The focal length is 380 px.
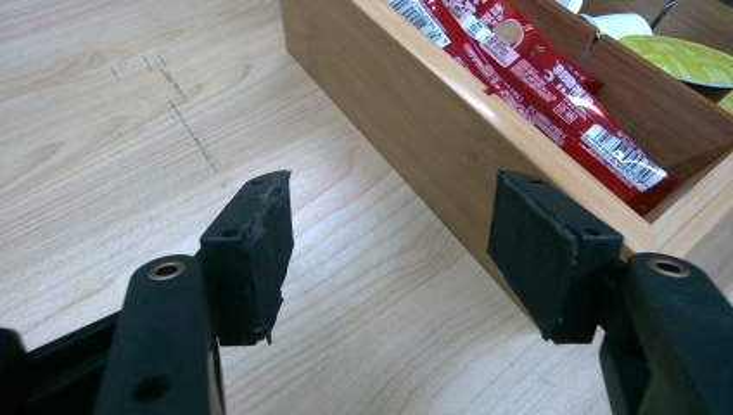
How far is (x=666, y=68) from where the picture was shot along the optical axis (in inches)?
6.07

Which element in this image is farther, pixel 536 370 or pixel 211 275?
pixel 536 370

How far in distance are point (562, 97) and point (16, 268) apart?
25.5 cm

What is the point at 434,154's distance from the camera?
169 millimetres

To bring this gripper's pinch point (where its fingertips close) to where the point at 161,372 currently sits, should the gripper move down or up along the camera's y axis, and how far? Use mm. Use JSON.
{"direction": "down", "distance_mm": 20}

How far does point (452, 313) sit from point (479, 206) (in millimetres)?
51

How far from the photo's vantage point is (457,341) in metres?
0.16

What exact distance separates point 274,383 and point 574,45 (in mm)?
198

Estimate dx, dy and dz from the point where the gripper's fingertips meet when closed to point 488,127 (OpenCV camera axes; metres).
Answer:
(0.033, -0.031, 0.021)

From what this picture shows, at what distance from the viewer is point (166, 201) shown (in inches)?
7.50

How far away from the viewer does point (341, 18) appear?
0.585 feet

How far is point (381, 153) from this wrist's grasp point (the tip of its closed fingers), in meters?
0.11

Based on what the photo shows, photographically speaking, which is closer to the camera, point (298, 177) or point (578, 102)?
point (578, 102)

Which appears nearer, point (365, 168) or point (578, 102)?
point (578, 102)

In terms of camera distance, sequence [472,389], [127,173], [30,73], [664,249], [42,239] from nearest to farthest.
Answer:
1. [664,249]
2. [472,389]
3. [42,239]
4. [127,173]
5. [30,73]

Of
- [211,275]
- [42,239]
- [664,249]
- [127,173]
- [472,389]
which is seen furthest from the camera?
[127,173]

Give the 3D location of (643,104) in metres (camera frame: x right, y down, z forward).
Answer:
(0.119, -0.044, 0.159)

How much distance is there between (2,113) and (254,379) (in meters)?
0.21

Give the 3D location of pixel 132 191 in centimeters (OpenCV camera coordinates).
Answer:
(-12.1, -0.9, 19.2)

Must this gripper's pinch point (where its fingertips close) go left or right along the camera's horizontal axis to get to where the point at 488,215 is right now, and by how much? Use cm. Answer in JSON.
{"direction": "right", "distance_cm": 4.1}

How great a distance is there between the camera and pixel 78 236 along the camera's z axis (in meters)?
0.18

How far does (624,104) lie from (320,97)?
0.525 ft

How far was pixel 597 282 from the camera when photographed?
0.07 meters

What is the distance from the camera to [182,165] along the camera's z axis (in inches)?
7.96

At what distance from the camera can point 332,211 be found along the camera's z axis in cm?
19.3

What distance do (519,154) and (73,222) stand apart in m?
0.20

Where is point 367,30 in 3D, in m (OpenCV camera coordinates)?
(0.000, -0.078, 0.165)
